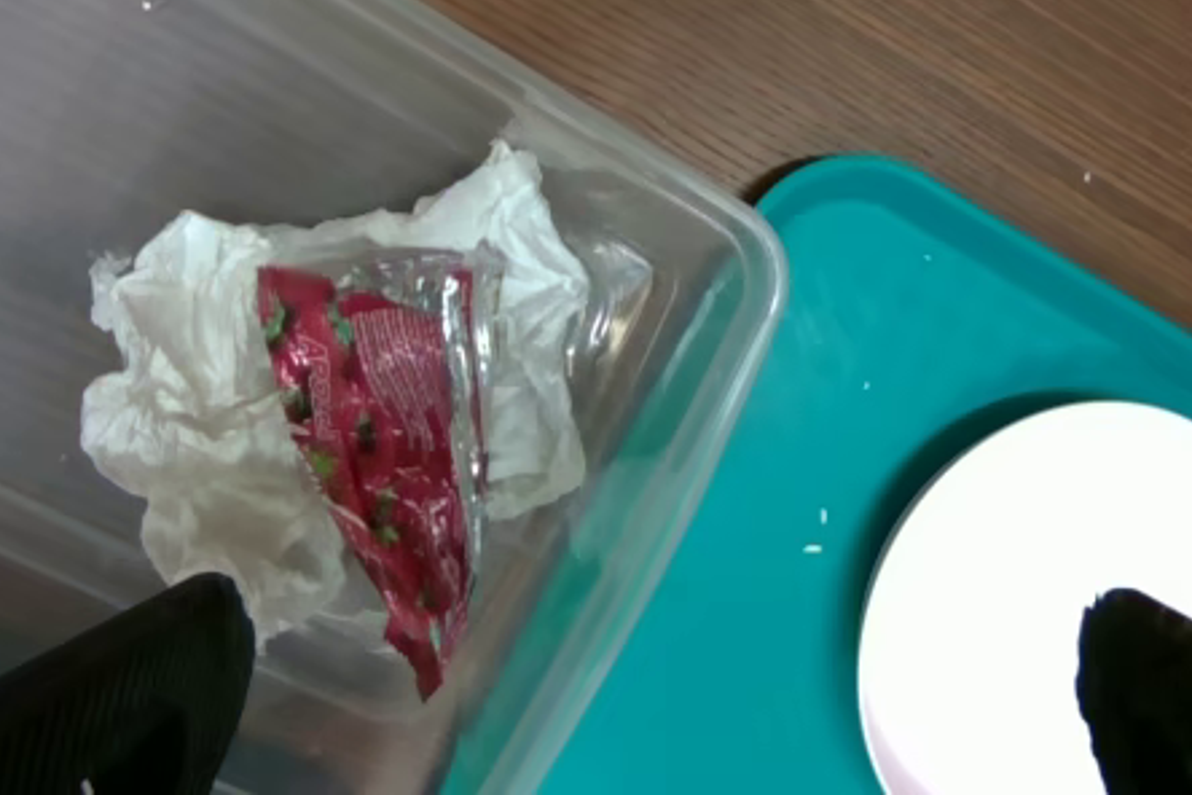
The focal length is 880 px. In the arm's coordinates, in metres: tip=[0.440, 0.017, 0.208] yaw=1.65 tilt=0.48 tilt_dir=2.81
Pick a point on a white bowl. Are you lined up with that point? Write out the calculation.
White bowl: pixel (1104, 498)
Spot straight below the gripper: (547, 410)
Offset right in the picture ≈ 0.216 m
Offset up in the picture ≈ -0.040 m
Picture right, in the arm's axes = (cos(yaw), sin(yaw)) = (cos(1.65), sin(1.65)) = (-0.079, 0.997)
Picture up, in the arm's axes = (-sin(yaw), cos(yaw)) = (-0.997, -0.079)
Move = offset right * picture right + offset up * picture up = 0.216 * (-0.079, 0.997) + (-0.040) * (-0.997, -0.079) = (0.023, 0.219) m
Target = tip + move = (0.440, 0.017) + (0.023, 0.219) = (0.463, 0.236) m
Distance to move = sqrt(0.023^2 + 0.219^2) = 0.220 m
Lined up (within 0.02 m)? 0.220 >= 0.02, so no
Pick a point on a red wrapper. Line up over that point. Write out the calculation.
Red wrapper: pixel (377, 334)
Spot straight below the gripper: (547, 410)
Offset right in the picture ≈ -0.048 m
Offset up in the picture ≈ 0.025 m
Picture right, in the arm's axes = (cos(yaw), sin(yaw)) = (cos(1.65), sin(1.65)) = (-0.079, 0.997)
Picture up, in the arm's axes = (-sin(yaw), cos(yaw)) = (-0.997, -0.079)
Move = offset right * picture right + offset up * picture up = -0.048 * (-0.079, 0.997) + 0.025 * (-0.997, -0.079) = (-0.021, -0.050) m
Target = tip + move = (0.440, 0.017) + (-0.021, -0.050) = (0.419, -0.033) m
Distance to move = sqrt((-0.021)^2 + (-0.050)^2) = 0.054 m
Lined up before moving (within 0.02 m)? 0.054 >= 0.02, so no
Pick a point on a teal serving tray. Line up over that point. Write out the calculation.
Teal serving tray: pixel (949, 329)
Spot straight below the gripper: (547, 410)
Offset right in the picture ≈ 0.152 m
Offset up in the picture ≈ 0.025 m
Picture right, in the arm's axes = (cos(yaw), sin(yaw)) = (cos(1.65), sin(1.65)) = (-0.079, 0.997)
Picture up, in the arm's axes = (-sin(yaw), cos(yaw)) = (-0.997, -0.079)
Move = offset right * picture right + offset up * picture up = 0.152 * (-0.079, 0.997) + 0.025 * (-0.997, -0.079) = (-0.037, 0.150) m
Target = tip + move = (0.440, 0.017) + (-0.037, 0.150) = (0.403, 0.167) m
Distance to move = sqrt((-0.037)^2 + 0.150^2) = 0.154 m
Lined up before moving (within 0.02 m)? 0.154 >= 0.02, so no
